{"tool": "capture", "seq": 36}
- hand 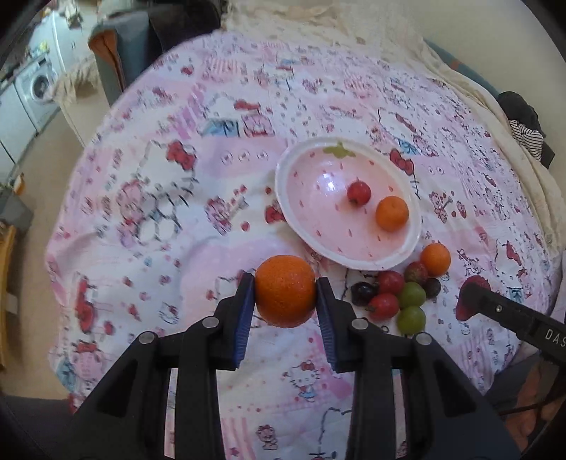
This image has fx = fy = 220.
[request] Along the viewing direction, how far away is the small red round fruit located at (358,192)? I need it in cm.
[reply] 25.4 cm
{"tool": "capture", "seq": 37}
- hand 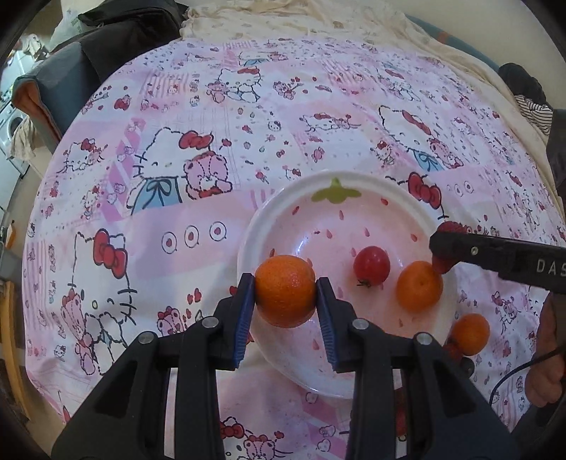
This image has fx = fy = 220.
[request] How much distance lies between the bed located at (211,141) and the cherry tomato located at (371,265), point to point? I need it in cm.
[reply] 20.3 cm
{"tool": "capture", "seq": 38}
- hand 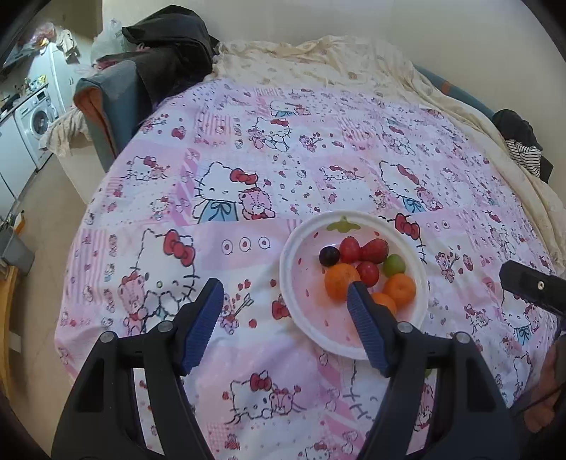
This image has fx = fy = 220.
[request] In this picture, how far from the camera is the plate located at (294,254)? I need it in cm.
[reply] 25.3 cm
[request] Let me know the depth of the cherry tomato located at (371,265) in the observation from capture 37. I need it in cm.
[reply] 16.1 cm
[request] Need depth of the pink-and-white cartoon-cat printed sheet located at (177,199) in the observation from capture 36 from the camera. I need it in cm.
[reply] 22.2 cm
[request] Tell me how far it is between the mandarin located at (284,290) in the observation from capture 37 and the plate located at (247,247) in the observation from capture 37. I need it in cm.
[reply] 6.3 cm
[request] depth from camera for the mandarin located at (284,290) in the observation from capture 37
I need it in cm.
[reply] 10.6 cm
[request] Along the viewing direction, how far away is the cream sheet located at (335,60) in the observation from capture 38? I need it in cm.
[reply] 95.0 cm
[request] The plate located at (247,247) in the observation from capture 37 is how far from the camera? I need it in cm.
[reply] 16.1 cm
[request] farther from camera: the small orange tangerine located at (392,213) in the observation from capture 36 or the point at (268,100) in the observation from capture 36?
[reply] the point at (268,100) in the observation from capture 36
